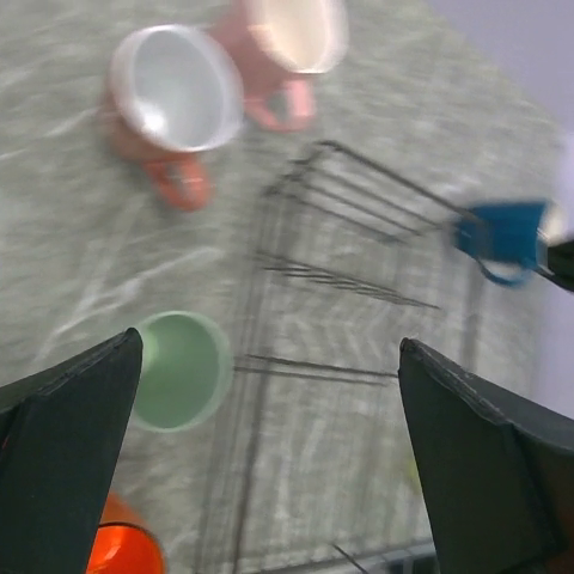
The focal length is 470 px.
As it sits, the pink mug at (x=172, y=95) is 4.1 in tall.
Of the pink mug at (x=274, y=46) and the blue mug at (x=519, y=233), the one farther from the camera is the blue mug.
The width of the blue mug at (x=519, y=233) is 4.6 in.
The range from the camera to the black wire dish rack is 21.3 in.
